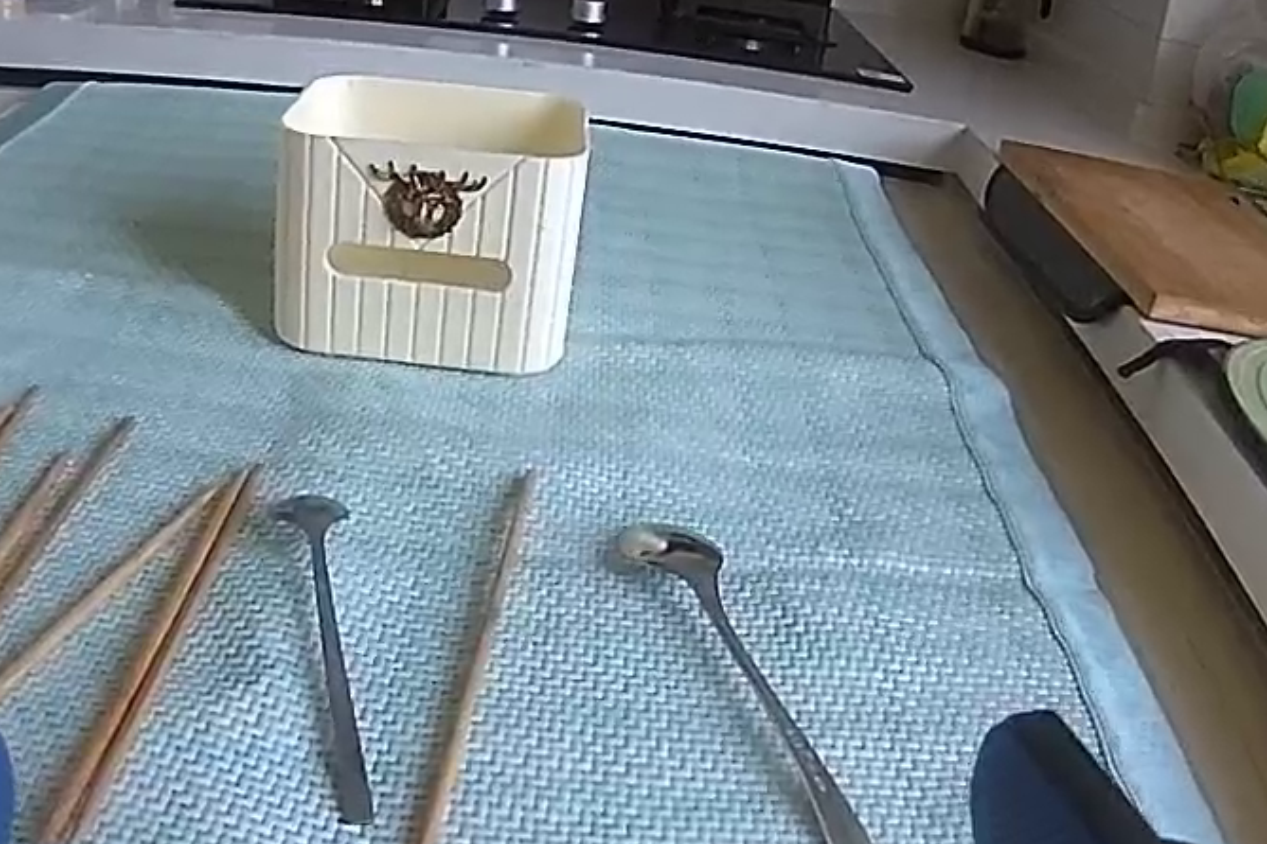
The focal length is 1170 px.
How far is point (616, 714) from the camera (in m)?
0.41
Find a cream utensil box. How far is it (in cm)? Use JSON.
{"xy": [427, 209], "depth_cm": 58.8}
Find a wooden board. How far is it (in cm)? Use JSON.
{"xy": [1173, 243], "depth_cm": 71.4}
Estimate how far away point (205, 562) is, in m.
0.46
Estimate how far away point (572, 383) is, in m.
0.63
